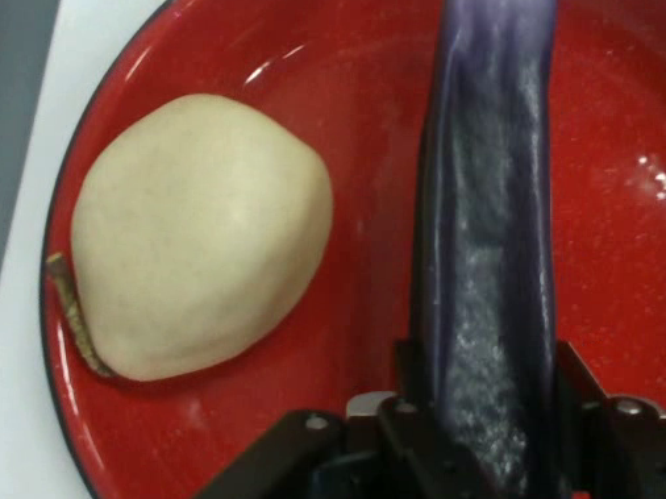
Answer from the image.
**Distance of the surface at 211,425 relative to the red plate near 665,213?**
My estimate is 16.4 cm.

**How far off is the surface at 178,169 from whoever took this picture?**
About 22.3 cm.

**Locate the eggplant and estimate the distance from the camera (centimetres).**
487,213, 17.4 cm

